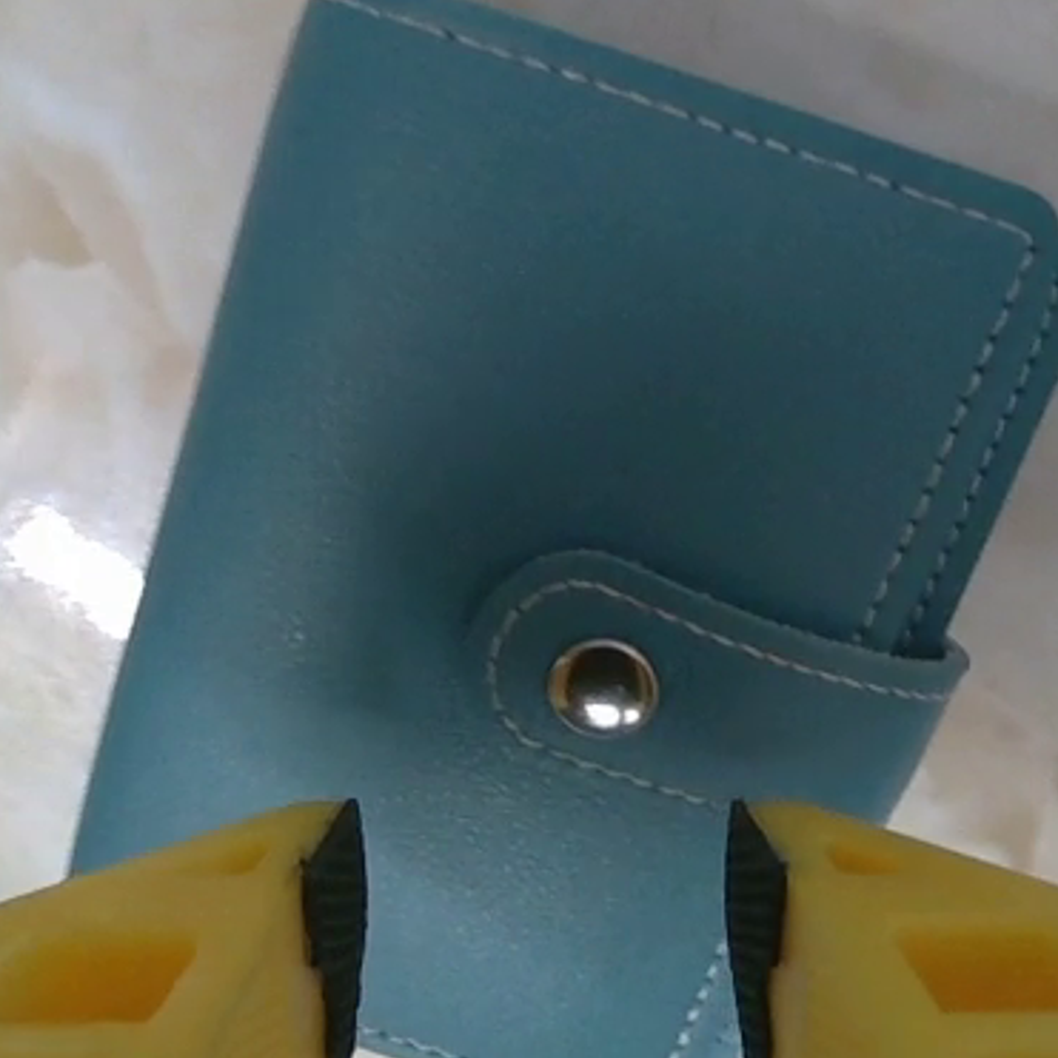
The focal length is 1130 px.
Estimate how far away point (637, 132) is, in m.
0.096
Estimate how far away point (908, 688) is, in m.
0.106
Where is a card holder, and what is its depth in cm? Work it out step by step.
Pixel: (625, 389)
Endpoints: (183, 444), (945, 700)
Size in the image = √((945 − 183)² + (700 − 444)²) = 804 px
Actual size ≈ 7.7 cm
Distance from the camera = focal length × actual size ÷ size in the image = 1130 × 7.7 ÷ 804 = 10.8 cm
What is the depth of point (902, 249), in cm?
9.7
